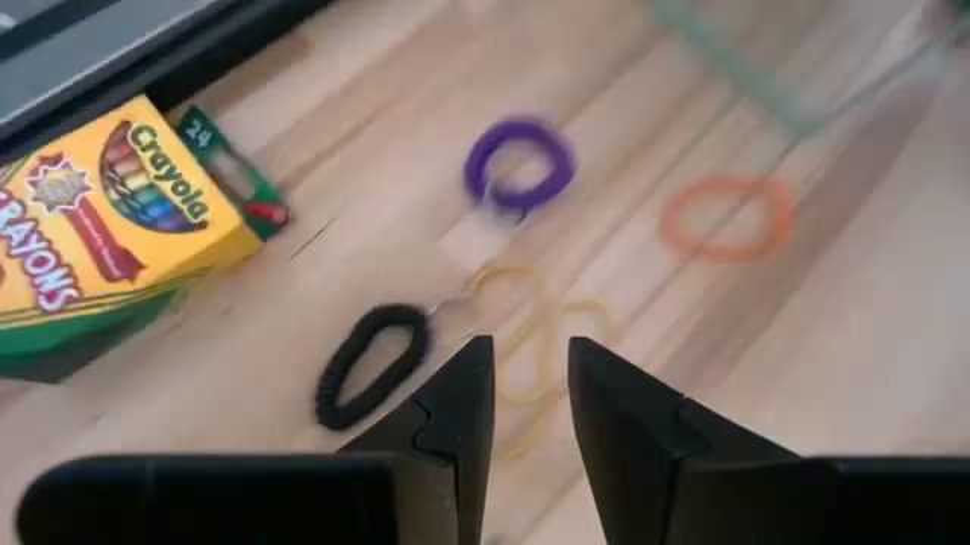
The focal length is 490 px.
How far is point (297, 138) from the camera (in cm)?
23.3
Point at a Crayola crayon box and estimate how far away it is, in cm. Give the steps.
Location: (123, 226)
Opposite edges: (30, 155), (142, 324)
Size in pixels = √((142 - 30)² + (324 - 155)²) = 203 px
Physical size ≈ 7.6 cm
Distance from the camera = focal length × physical size / size in pixels = 490 × 7.6 / 203 = 18.3 cm
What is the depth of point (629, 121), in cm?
26.1
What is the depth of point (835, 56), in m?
0.294
